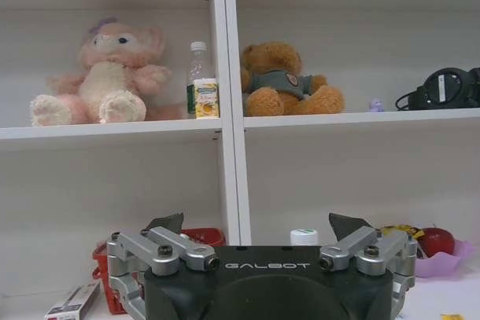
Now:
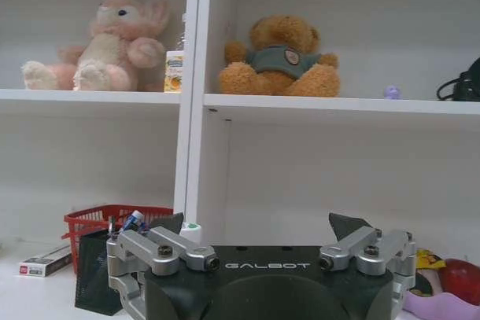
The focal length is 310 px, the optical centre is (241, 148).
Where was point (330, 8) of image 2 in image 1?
[305, 34]
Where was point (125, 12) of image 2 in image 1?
[126, 40]
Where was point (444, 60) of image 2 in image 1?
[393, 75]
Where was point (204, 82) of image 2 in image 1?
[242, 107]
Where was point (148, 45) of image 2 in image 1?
[161, 72]
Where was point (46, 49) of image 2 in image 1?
[15, 78]
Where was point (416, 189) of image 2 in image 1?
[387, 178]
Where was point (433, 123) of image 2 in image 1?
[404, 126]
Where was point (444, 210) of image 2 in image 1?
[408, 192]
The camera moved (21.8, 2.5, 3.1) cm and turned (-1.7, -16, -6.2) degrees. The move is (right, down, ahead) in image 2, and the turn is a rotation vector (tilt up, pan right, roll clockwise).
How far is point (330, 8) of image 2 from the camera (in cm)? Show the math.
Same point in image 1: (305, 34)
Lens distortion: small
Corrected for the turn = (305, 34) rotated by (1.7, 16, 6.2) degrees = (420, 23)
Shift in x = 420 − 330 = 90 px
Pixels from centre = 420 − 241 = 179 px
Depth = (focal length × move right − pixels from centre × move ahead) / shift = (310 × 21.8 − 179 × 3.1) / 90 = (6758 − 554.9) / 90 = 6203.1 / 90 = 68.9 cm
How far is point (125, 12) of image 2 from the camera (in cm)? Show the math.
Same point in image 1: (126, 40)
Lens distortion: small
Corrected for the turn = (126, 40) rotated by (1.7, 16, 6.2) degrees = (229, 29)
Shift in x = 229 − 125 = 104 px
Pixels from centre = 229 − 241 = -12 px
Depth = (focal length × move right − pixels from centre × move ahead) / shift = (310 × 21.8 − (-12) × 3.1) / 104 = (6758 − (-37.2)) / 104 = 6795.2 / 104 = 65.3 cm
